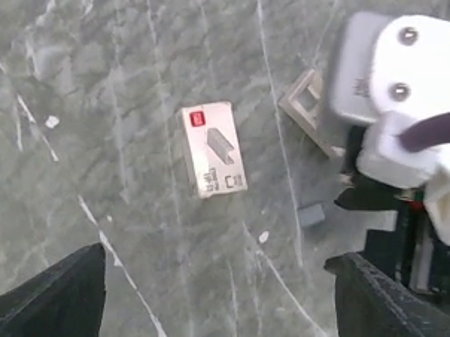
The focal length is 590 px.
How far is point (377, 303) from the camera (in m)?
0.105
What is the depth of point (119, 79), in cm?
33.5
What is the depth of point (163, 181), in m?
0.341
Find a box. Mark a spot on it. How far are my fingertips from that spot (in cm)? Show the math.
Where the fingertips would meet: pixel (219, 261), depth ≈ 14.9 cm
Box: pixel (209, 134), depth ≈ 33.6 cm
Forward = object depth − fingertip depth = 33.6 − 14.9 = 18.7 cm
Right of the fingertips ≈ -1.3 cm
Down from the fingertips ≈ -5.0 cm
Distance = √(forward² + right² + down²) = √(18.7² + (-1.3)² + (-5.0)²) = 19.4 cm
